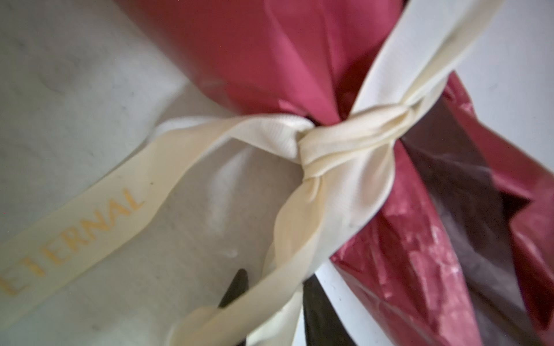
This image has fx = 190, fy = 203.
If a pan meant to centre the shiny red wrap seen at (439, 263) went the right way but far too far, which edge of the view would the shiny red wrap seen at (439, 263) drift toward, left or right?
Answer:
Left.
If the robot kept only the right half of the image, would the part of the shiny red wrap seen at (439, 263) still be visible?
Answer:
Yes.
